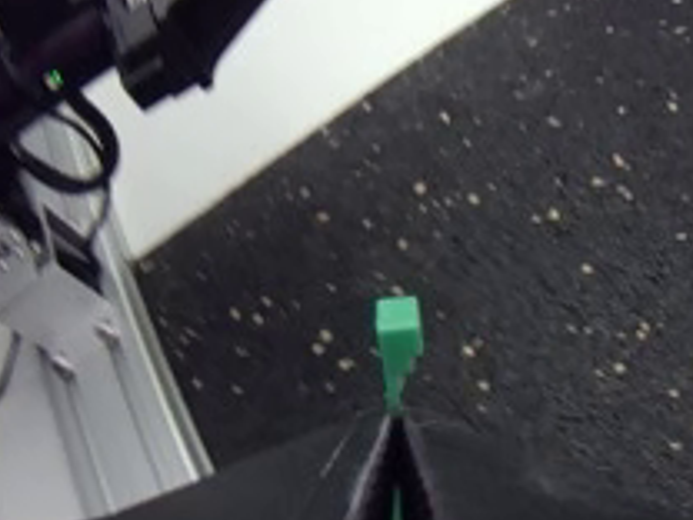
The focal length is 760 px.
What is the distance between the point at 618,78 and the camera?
17.22 inches

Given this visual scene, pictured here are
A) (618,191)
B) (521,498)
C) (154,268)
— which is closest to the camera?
(521,498)

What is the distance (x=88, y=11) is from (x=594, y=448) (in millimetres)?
323

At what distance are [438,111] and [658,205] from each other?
0.16 meters

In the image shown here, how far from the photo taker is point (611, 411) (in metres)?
0.35

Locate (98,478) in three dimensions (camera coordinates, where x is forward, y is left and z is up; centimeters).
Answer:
(42.7, 15.0, -13.1)

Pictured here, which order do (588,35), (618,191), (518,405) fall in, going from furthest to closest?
(588,35) → (618,191) → (518,405)

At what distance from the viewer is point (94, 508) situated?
415mm

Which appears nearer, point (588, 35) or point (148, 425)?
point (148, 425)

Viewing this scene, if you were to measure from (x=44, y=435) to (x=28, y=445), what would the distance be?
0.02 meters

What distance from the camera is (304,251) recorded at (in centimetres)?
46.9

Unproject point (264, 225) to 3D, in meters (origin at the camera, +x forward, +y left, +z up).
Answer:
(0.492, 0.053, 0.023)

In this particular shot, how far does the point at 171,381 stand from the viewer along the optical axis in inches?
18.17

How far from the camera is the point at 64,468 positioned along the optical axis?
475 mm

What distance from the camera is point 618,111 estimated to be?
42.6 cm

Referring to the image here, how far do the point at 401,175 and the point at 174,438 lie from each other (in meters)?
0.21

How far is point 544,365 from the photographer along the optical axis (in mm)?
376

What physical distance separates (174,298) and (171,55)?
20.9 centimetres

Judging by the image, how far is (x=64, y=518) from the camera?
456 mm

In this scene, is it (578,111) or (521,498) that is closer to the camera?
(521,498)

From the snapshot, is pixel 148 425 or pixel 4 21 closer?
pixel 4 21

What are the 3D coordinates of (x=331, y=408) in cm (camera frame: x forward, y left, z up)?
(41.4, 0.9, -8.2)

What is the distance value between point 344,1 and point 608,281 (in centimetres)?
33.0
